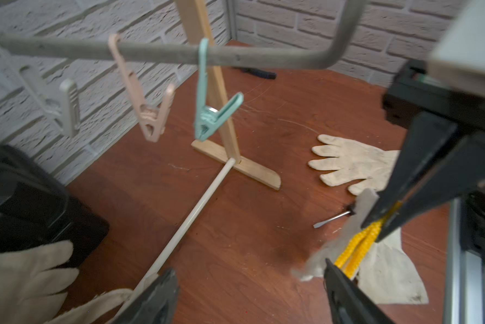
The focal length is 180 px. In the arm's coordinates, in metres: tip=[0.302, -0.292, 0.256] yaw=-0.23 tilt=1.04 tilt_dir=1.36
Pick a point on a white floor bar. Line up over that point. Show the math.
White floor bar: at (193, 214)
Where the gripper would land: (258, 287)
Error right in the picture ≈ -0.120 m
Error up in the picture ≈ 0.109 m
Picture right, in the arm's axes = (cos(yaw), sin(yaw)) = (cos(-0.23), sin(-0.23)) = (0.974, -0.228)
Picture up, in the arm's axes = (-sin(yaw), cos(yaw)) = (0.228, 0.974)
Move = error right × picture right + error up × picture up = -0.120 × (0.974, -0.228) + 0.109 × (0.228, 0.974) = (-0.092, 0.134) m
New position = tip + move = (0.302, -0.292) + (-0.092, 0.134) = (0.210, -0.158) m
Length of the move = √((-0.092)² + 0.134²) = 0.163 m
Lined up before moving (within 0.02 m)? 0.163 ≥ 0.02, so no
